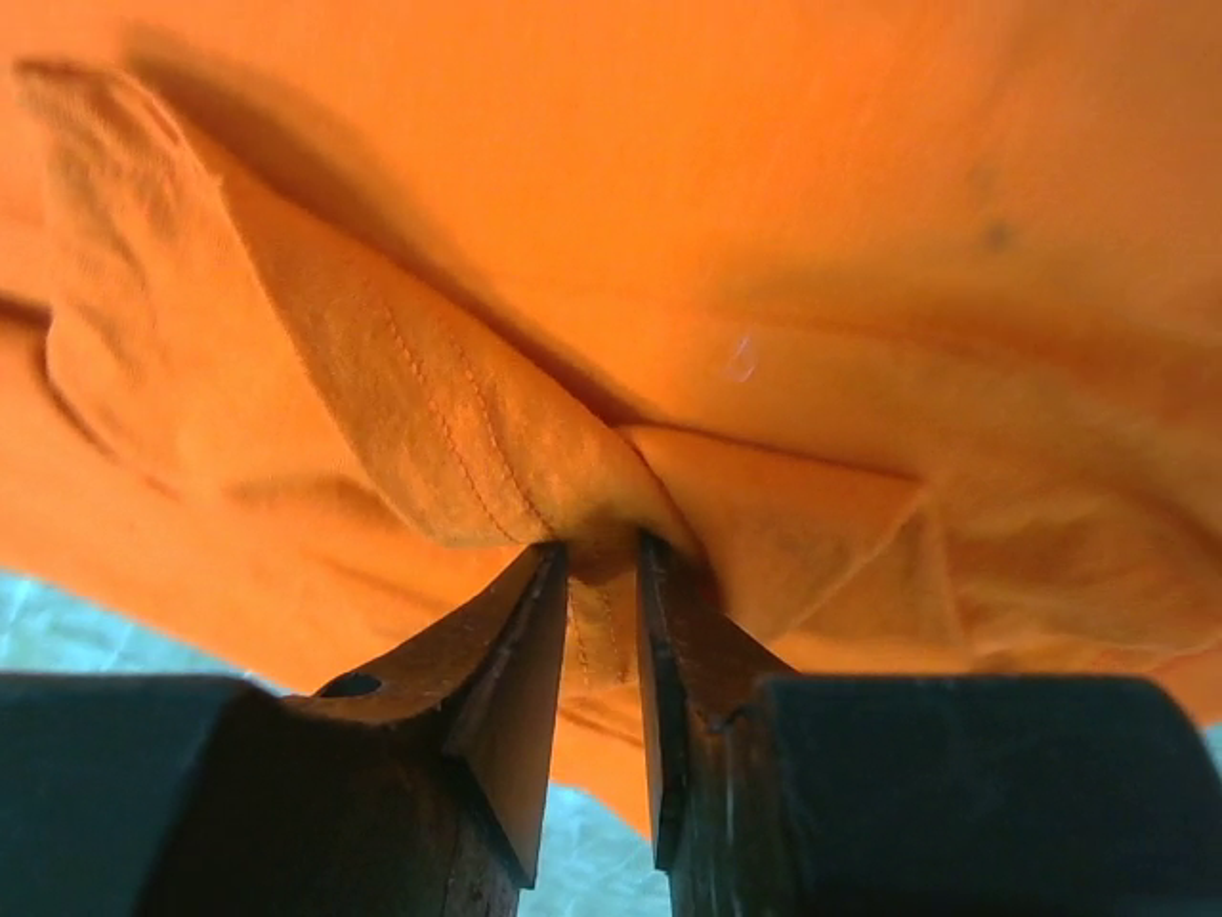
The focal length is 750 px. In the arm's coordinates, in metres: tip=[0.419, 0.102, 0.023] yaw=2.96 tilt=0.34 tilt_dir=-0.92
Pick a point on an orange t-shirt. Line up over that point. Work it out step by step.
Orange t-shirt: at (688, 172)
Going straight down, the gripper lands at: (599, 547)
Gap right in the picture ≈ 0.012 m
Gap up in the picture ≈ 0.070 m
Picture right, in the arm's axes = (cos(yaw), sin(yaw)) = (cos(2.96), sin(2.96)) = (-0.984, 0.181)
Picture up, in the arm's axes = (-sin(yaw), cos(yaw)) = (-0.181, -0.984)
Move = gap right × picture right + gap up × picture up = 0.012 × (-0.984, 0.181) + 0.070 × (-0.181, -0.984) = (-0.024, -0.067) m
Target = tip + move = (0.419, 0.102) + (-0.024, -0.067) = (0.395, 0.035) m
Distance to move = √((-0.024)² + (-0.067)²) = 0.071 m
Lined up before moving (within 0.02 m)? 0.071 ≥ 0.02, so no
